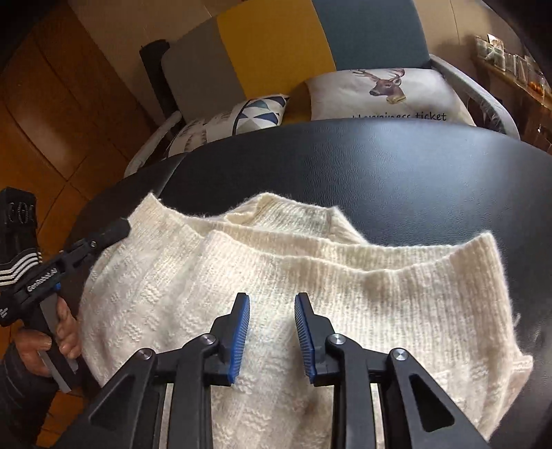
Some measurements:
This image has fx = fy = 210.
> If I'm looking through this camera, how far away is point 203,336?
7.9 cm
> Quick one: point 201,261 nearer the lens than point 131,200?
Yes
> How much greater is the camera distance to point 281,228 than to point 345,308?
6.2 cm
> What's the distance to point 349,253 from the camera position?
15.2 cm
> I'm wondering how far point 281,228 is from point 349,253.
6.7 cm
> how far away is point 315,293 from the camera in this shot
14.1 cm
